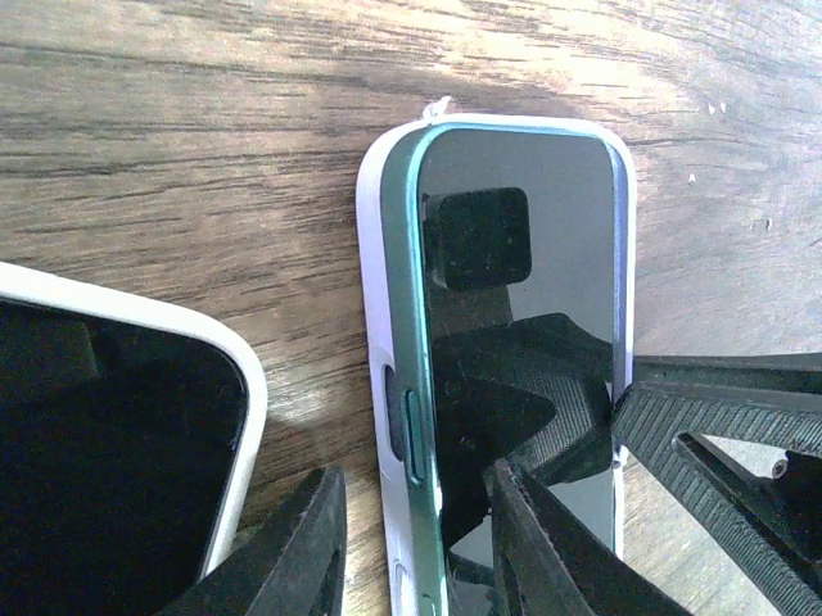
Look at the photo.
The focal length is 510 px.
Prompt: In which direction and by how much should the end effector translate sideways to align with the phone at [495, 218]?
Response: Right 15mm.

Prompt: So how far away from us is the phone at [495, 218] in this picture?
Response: Roughly 98mm.

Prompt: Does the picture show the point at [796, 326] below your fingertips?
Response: No.

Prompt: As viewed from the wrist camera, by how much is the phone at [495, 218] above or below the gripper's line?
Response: Up 47mm.

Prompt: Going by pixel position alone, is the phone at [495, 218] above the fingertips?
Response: Yes.

